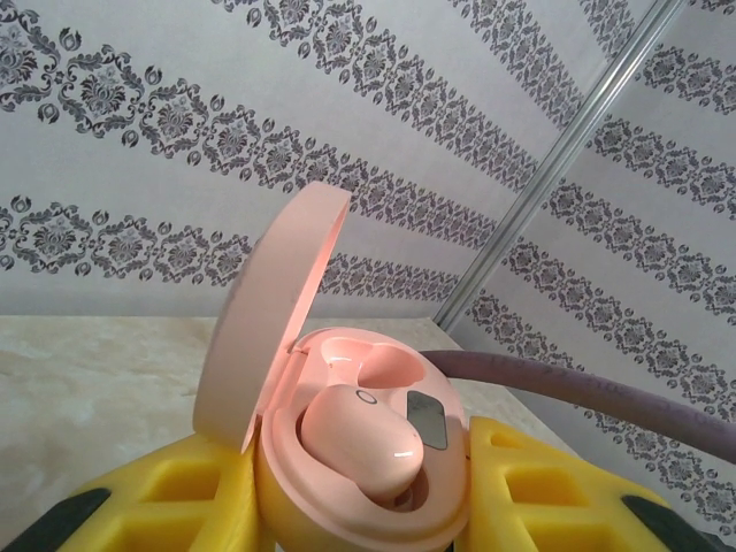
[request] what depth is the pink charging case seen at (x=345, y=506) at
Use meters. Digits only.
[reply] 0.066
[request] Which is closest to the camera between the spot at (x=374, y=376) and the spot at (x=202, y=245)?
[reply] spot at (x=374, y=376)
[request] Which is the more distant of the spot at (x=276, y=276) and the spot at (x=182, y=114)?
[reply] spot at (x=182, y=114)
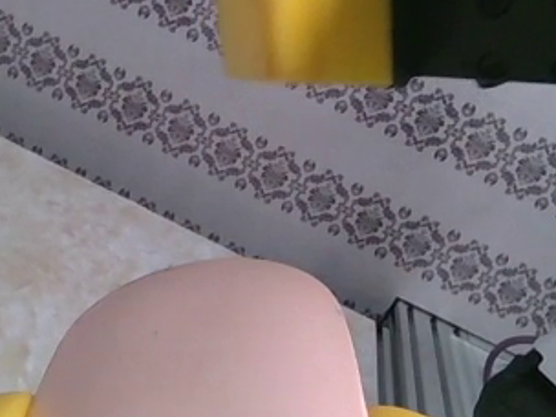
[request] what depth is the pink charging case seen at (x=196, y=416) at
Use meters. Digits only.
[reply] 0.076
[request] Which is closest to the camera between the spot at (x=313, y=214) and the spot at (x=461, y=41)?
[reply] spot at (x=461, y=41)
[request] Which is the more distant of the spot at (x=322, y=271) and the spot at (x=64, y=357)?
[reply] spot at (x=322, y=271)
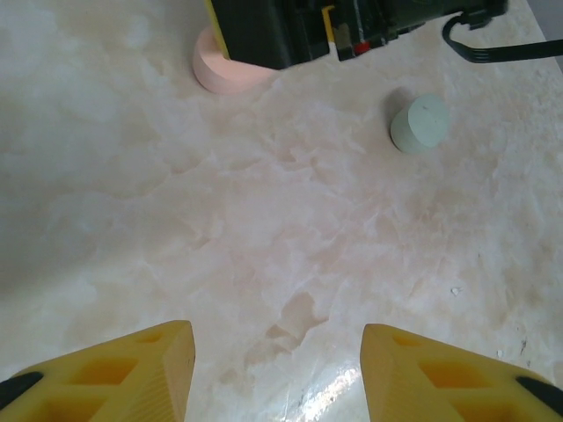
[request] what depth is the table seen at (x=264, y=229) at
Use meters. Digits only.
[reply] 0.222
[request] Which is closest to the camera between the mint case seen at (x=420, y=122) and the spot at (x=30, y=74)?
[reply] spot at (x=30, y=74)
[request] Which is the more distant of the spot at (x=478, y=278) and the spot at (x=297, y=98)?
[reply] spot at (x=478, y=278)
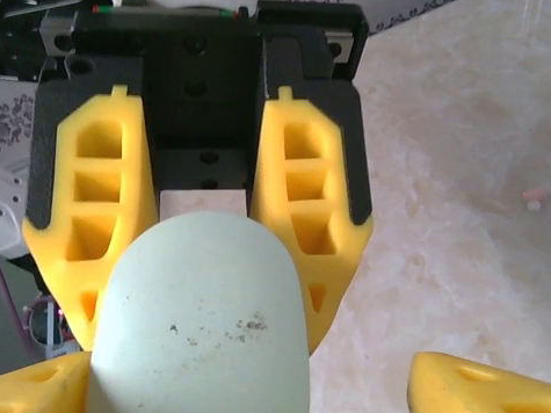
[request] what depth is the spot at (x=263, y=88) at
Use meters. Digits only.
[reply] 0.119
[request] Which is closest to the camera between the spot at (x=274, y=268) and the spot at (x=16, y=95)?
[reply] spot at (x=274, y=268)
[request] Which is the more distant of the spot at (x=411, y=9) and the spot at (x=20, y=294)?
[reply] spot at (x=411, y=9)
